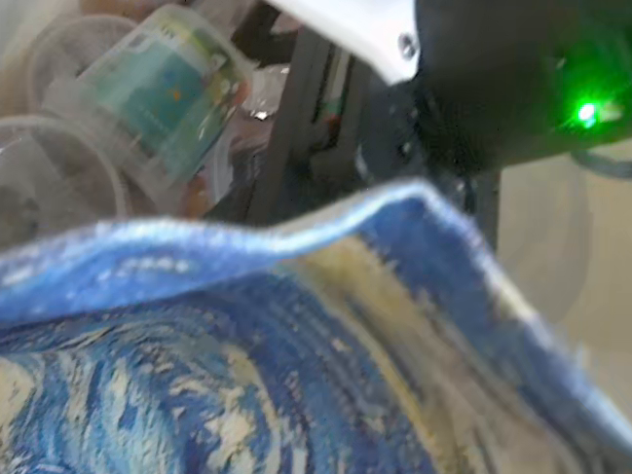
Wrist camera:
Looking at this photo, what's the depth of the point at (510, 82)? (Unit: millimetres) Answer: 143 mm
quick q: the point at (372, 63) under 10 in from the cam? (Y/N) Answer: Y
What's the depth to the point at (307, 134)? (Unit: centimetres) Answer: 14.8 cm
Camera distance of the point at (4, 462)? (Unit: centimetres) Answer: 29.4 cm
